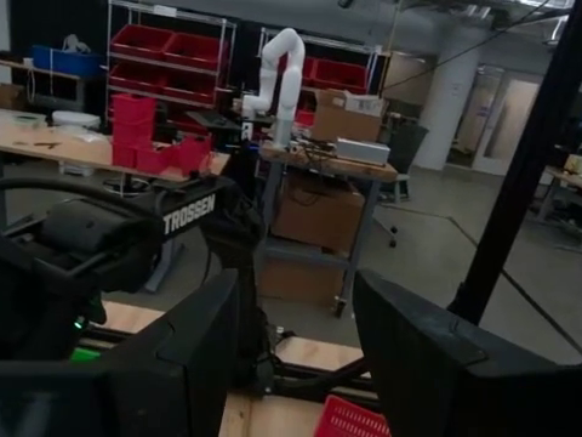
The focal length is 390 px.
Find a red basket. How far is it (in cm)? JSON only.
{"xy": [141, 41], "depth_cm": 430.6}
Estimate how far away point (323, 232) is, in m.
2.533
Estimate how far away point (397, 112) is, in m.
5.549
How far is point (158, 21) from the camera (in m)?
4.380
